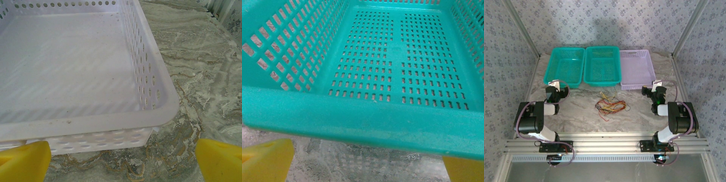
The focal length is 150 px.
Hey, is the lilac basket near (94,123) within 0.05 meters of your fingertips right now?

yes

